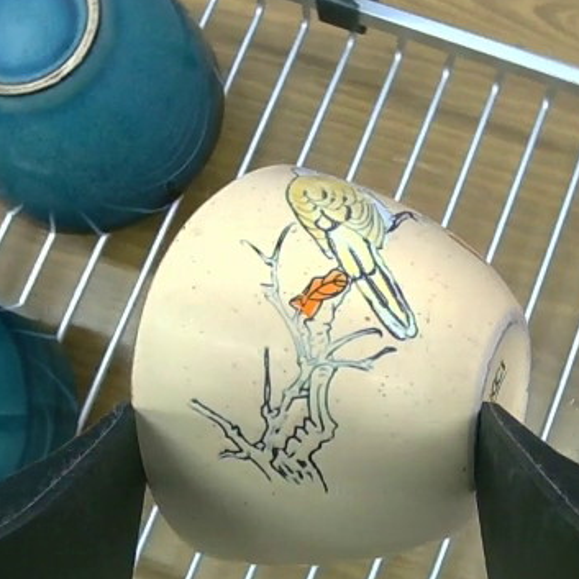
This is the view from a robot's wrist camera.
Edge to edge, the beige bowl near (327, 338) spans 72 millimetres.
Comparing the beige bowl near (327, 338) with the dark teal bowl near (76, 81), the object at greater depth is the dark teal bowl.
